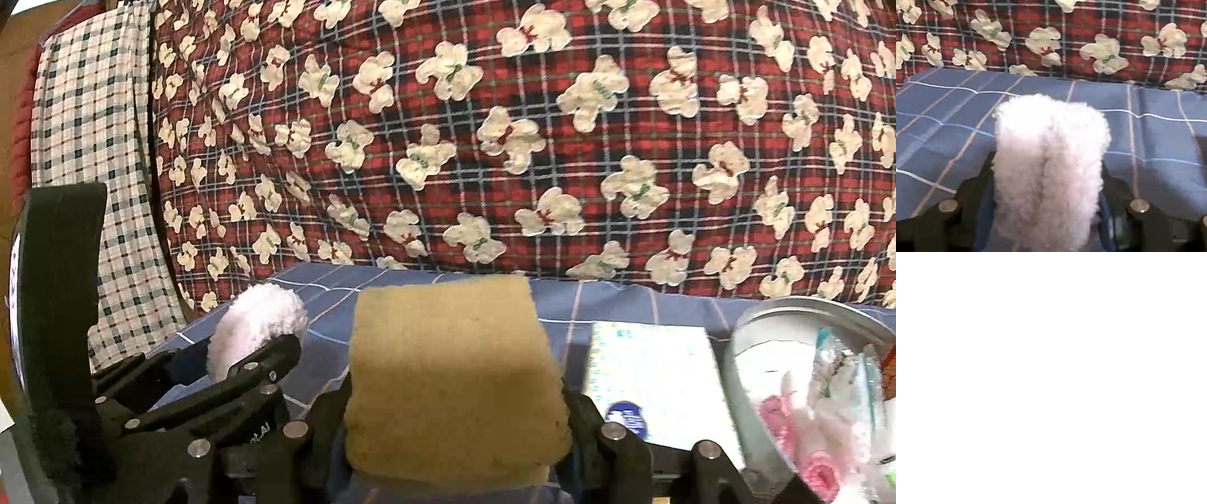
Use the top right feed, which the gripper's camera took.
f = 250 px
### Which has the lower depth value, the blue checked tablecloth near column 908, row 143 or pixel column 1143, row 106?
The blue checked tablecloth near column 908, row 143

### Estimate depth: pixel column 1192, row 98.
Roughly 37.0 centimetres

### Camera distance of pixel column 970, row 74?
Roughly 42.4 centimetres

